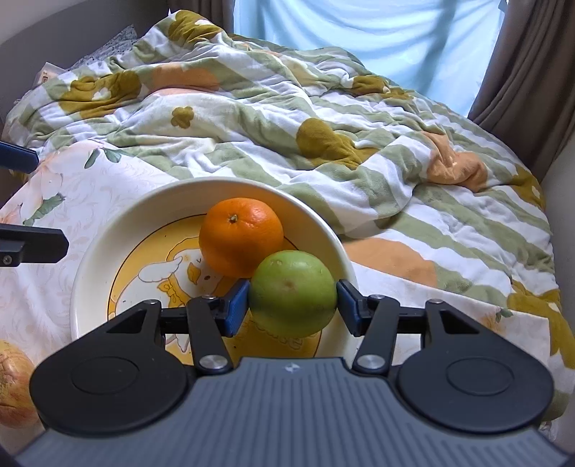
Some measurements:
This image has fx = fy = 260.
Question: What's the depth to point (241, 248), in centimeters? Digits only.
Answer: 16.2

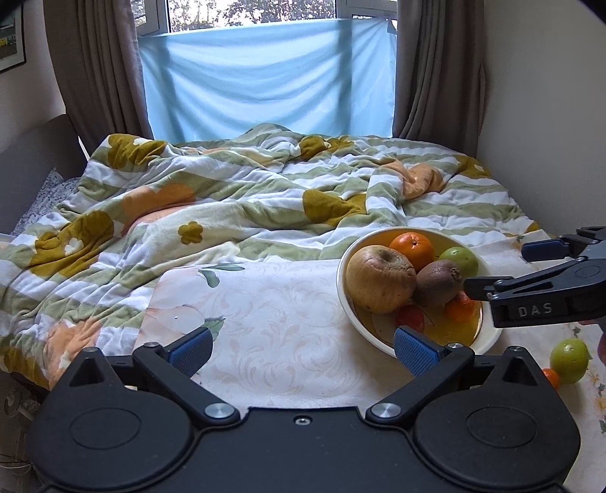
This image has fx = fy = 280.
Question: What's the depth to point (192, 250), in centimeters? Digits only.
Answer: 64.5

